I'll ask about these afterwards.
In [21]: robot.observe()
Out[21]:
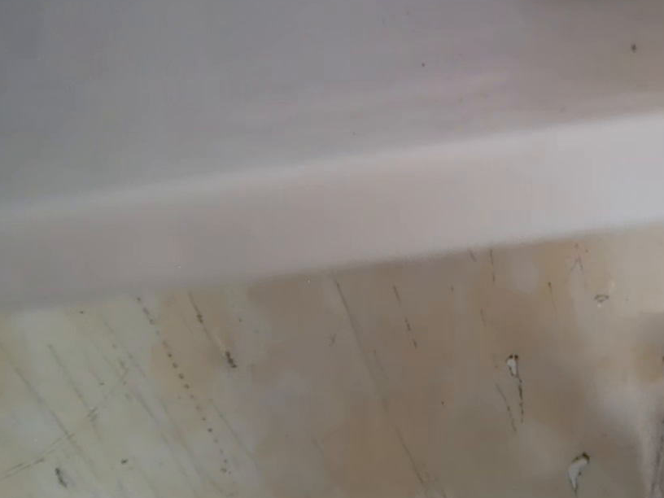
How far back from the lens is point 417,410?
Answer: 10.2 centimeters.
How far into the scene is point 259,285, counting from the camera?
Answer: 10.8 centimeters.
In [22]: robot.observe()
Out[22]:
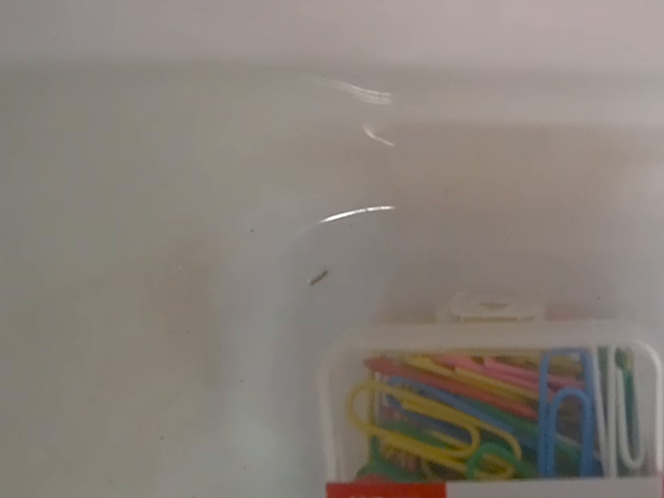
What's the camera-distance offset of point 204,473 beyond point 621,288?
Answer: 3.0 centimeters.
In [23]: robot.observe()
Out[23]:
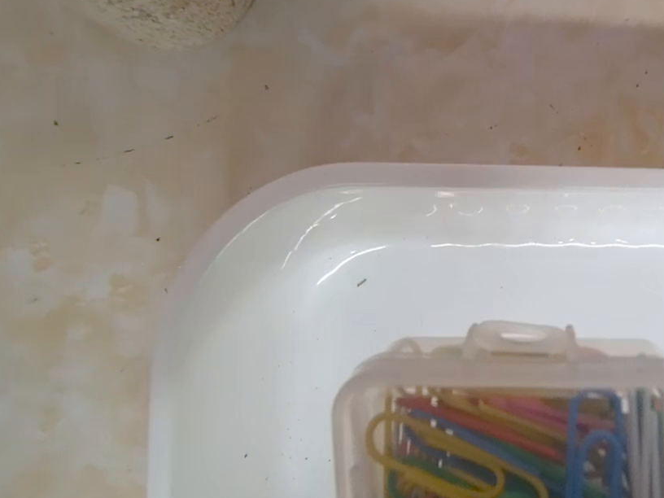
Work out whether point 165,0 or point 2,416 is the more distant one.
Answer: Point 2,416.
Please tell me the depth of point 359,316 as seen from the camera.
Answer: 19.9 centimeters.
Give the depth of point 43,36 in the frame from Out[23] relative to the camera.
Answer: 23.4 centimeters.
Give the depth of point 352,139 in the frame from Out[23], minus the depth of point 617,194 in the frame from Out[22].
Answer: 12.3 centimeters.
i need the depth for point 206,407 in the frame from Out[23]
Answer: 17.1 centimeters.
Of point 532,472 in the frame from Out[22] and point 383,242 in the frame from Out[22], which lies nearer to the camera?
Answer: Point 532,472 in the frame from Out[22].
